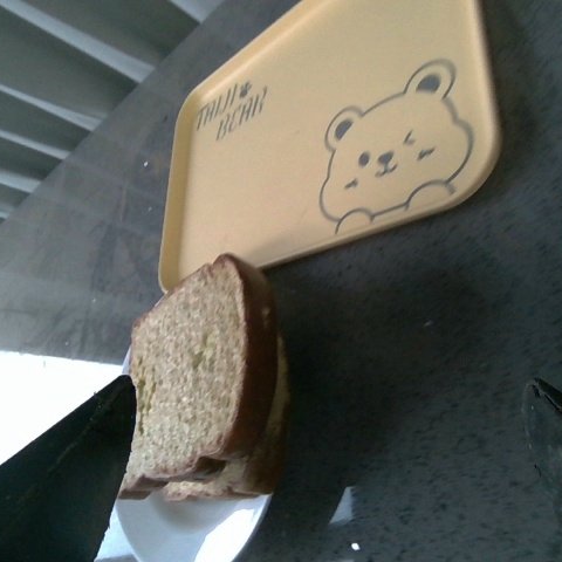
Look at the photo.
[INFO] horizontal and vertical TCP correction for the plate at <192, 529>: 7.0 centimeters to the left / 20.8 centimeters down.
[INFO] TCP advance needed to reach the plate at <192, 529>: 9.9 centimeters.
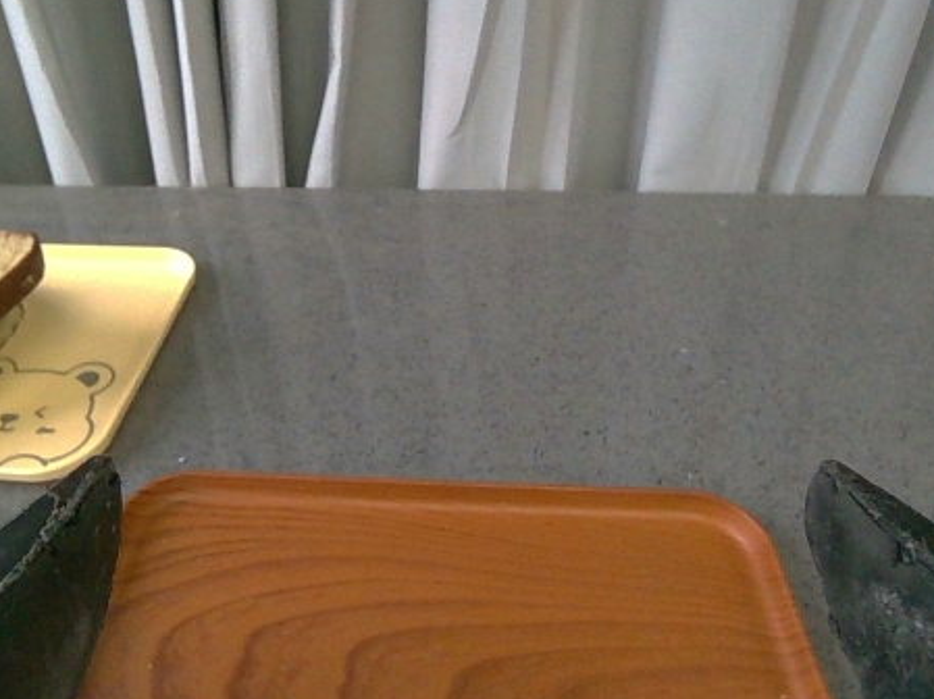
[INFO] horizontal and vertical TCP correction for the wood-grain tray at <308, 631>: 4.5 centimeters to the left / 22.8 centimeters down.
[INFO] TCP advance needed to reach the wood-grain tray at <308, 631>: 15.6 centimeters.
